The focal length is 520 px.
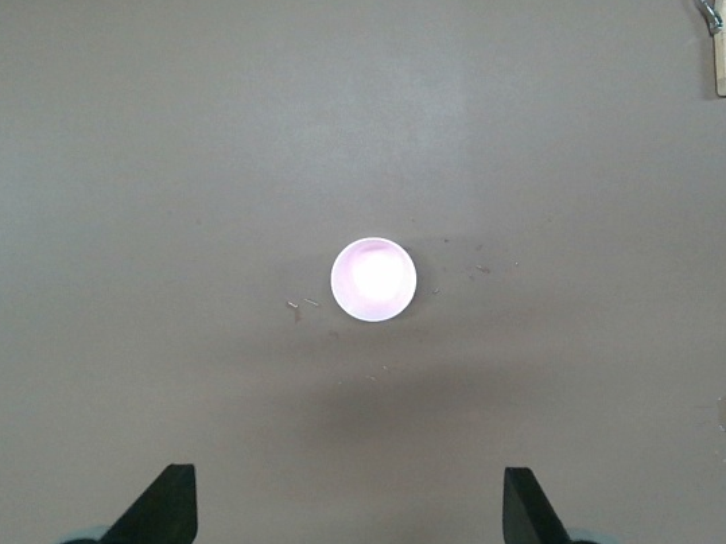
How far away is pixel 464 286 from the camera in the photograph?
54.8cm

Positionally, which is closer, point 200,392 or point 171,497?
point 171,497

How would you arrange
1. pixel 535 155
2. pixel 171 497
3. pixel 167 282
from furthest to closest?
pixel 167 282
pixel 535 155
pixel 171 497

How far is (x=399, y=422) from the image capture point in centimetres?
57.0

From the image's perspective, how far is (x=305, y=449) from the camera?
0.581m

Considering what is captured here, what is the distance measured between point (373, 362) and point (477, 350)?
0.112 meters

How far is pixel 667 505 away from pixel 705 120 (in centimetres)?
42.0

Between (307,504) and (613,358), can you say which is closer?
(613,358)

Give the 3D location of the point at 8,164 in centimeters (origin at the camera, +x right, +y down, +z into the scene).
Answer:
(-37.1, -11.2, 56.2)

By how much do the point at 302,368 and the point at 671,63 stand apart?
49.2 cm

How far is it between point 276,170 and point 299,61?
111 millimetres

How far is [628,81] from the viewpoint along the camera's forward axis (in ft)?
1.686

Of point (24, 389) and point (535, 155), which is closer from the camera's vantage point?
point (535, 155)

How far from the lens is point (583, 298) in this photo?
54.2 cm

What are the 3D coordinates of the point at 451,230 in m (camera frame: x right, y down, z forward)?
(0.093, -0.043, 0.542)

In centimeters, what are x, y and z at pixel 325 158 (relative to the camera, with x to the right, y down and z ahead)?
(-3.8, -11.7, 54.1)

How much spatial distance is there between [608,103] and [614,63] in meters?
0.038

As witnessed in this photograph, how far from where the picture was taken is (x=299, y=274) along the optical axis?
1.828ft

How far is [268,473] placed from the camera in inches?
23.09

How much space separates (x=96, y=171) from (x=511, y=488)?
0.551 metres

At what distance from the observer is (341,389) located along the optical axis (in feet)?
1.870

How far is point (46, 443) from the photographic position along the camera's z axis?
59.8cm

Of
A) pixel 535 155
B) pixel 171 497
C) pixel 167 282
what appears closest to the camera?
pixel 171 497
